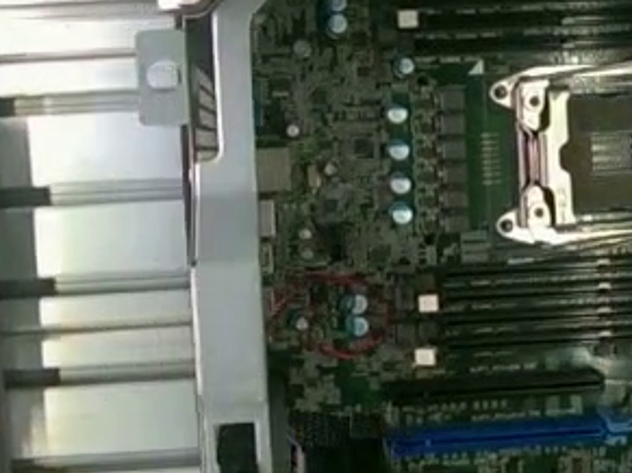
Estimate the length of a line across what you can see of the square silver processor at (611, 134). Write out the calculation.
Real span ≈ 7.3 cm
Endpoints: (608, 66), (617, 239)
Apparent span = √((617 - 608)² + (239 - 66)²) = 173 px
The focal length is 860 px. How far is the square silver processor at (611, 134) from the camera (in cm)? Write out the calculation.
Depth = focal length · real span / apparent span = 860 · 7.3 / 173 = 36.3 cm
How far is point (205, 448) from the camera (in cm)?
21.0
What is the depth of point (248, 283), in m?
0.207
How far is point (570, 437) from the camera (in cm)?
35.9
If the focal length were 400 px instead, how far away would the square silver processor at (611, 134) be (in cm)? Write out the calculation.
Depth = focal length · real span / apparent span = 400 · 7.3 / 173 = 16.9 cm
